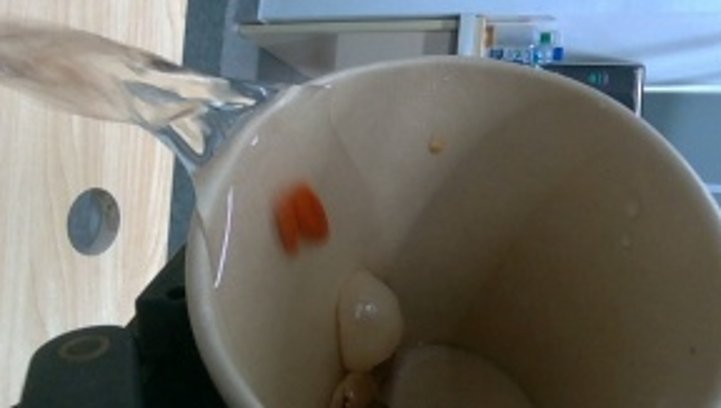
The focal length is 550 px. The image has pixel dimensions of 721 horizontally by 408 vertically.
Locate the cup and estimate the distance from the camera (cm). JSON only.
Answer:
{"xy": [484, 279], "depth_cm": 12.8}

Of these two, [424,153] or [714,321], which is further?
[424,153]

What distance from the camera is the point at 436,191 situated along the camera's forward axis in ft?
0.378

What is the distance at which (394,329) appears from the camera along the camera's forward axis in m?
0.123

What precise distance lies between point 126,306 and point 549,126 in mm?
423

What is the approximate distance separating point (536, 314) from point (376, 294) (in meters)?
0.036

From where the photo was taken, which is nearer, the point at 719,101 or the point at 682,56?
the point at 682,56

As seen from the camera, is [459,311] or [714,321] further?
[459,311]

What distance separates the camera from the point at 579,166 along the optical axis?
0.094 metres

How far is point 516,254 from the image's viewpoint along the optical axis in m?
0.117

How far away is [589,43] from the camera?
155.0 centimetres

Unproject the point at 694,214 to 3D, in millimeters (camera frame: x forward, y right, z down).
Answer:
(76, 48, 1)

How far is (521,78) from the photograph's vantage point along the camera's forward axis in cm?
9.3

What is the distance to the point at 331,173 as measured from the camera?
0.324ft

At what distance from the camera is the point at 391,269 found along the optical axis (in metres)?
0.128

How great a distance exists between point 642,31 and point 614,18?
11.8 cm

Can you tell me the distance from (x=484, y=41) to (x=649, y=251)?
147.1 cm

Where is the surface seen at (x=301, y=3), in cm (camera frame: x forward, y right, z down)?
(157.7, -16.8, -57.9)
